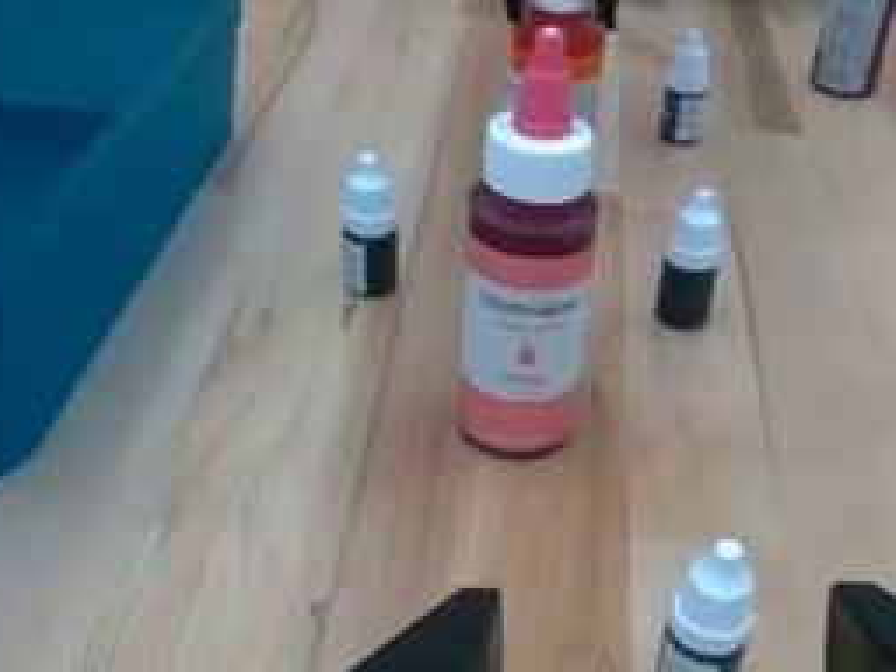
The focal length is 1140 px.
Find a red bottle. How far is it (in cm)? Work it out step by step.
Position in the image: (530, 288)
Endpoints: (518, 454), (547, 28)
Size in pixels = sqrt((547 - 518)**2 + (454 - 28)**2) = 427 px
True size ~ 12.0 cm
Distance = focal length * true size / size in pixels = 1140 * 12.0 / 427 = 32.0 cm
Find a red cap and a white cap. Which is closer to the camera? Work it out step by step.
Red cap: pixel (544, 96), depth ~ 28.0 cm
White cap: pixel (715, 603), depth ~ 24.9 cm
Depths: 24.9 < 28.0
Closer to the camera: white cap
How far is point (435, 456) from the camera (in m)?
0.336
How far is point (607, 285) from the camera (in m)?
0.419
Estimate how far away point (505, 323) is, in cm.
31.0
